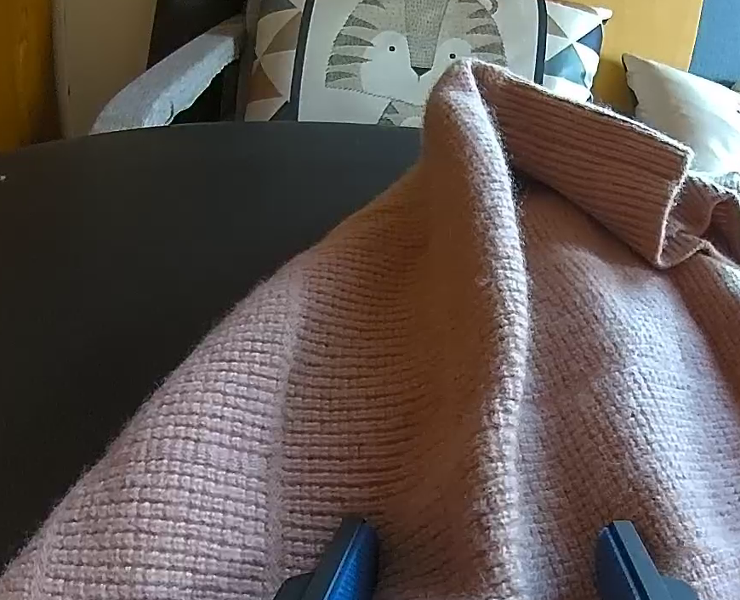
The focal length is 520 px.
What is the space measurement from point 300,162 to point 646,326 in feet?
0.702

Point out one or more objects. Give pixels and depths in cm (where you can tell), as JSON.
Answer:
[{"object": "dark table", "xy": [25, 308]}, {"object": "tiger cushion", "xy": [407, 45], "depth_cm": 65.4}, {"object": "pink knitted sweater", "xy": [577, 385], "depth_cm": 13.7}]

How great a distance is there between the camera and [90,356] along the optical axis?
174mm

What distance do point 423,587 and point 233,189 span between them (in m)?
0.228

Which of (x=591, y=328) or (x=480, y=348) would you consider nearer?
(x=480, y=348)

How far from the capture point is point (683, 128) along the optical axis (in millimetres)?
679

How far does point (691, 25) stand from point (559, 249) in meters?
0.869

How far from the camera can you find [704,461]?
0.122 meters

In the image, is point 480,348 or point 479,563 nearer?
point 479,563

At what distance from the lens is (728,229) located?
0.197 meters

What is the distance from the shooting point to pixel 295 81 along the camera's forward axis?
65.8 cm

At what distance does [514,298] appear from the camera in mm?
138

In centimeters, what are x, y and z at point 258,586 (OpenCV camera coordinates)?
(-2.6, 5.9, 9.7)

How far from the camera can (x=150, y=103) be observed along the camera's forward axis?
0.441 meters

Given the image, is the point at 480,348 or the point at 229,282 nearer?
the point at 480,348

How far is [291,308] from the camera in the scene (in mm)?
154

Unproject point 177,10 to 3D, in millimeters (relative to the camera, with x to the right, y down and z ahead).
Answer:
(-354, -507, 758)

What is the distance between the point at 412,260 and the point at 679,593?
0.129m
